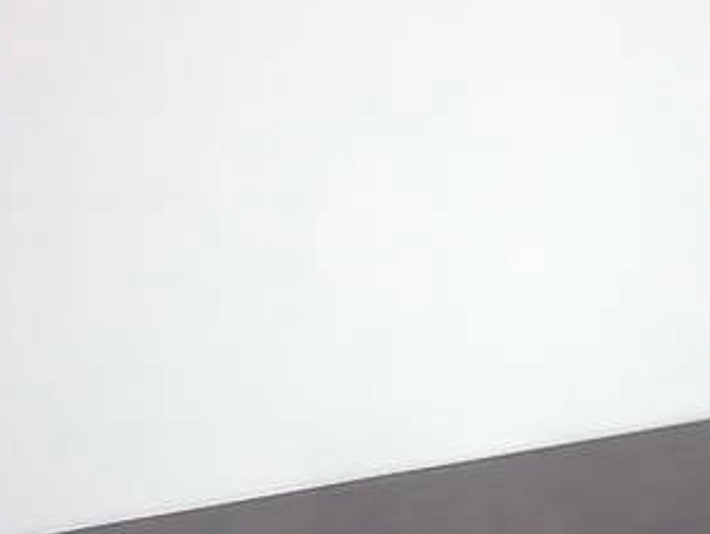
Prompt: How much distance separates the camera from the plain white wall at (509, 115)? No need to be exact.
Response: 70 cm

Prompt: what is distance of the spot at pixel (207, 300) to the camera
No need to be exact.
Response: 73 cm

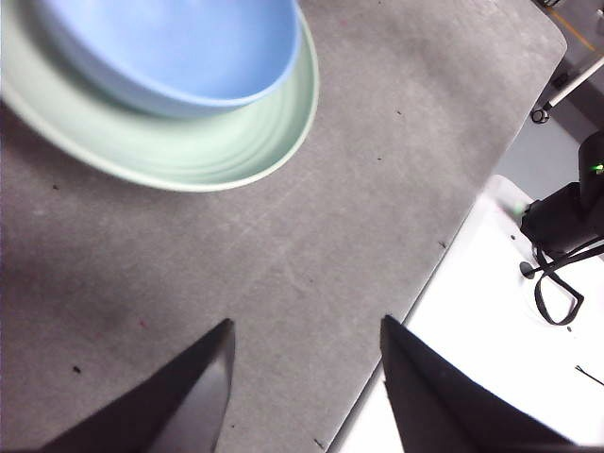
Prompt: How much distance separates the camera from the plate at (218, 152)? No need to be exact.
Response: 32 cm

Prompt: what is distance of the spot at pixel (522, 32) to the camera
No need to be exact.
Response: 71 cm

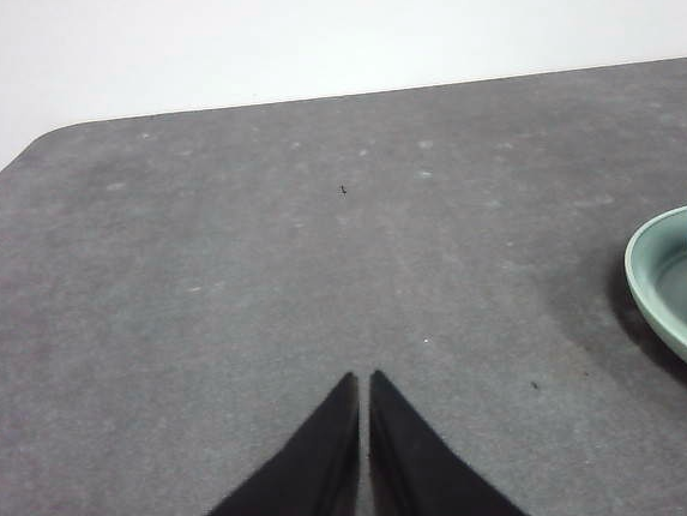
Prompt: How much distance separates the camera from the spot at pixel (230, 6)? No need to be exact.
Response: 63 cm

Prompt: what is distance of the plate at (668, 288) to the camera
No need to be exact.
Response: 31 cm

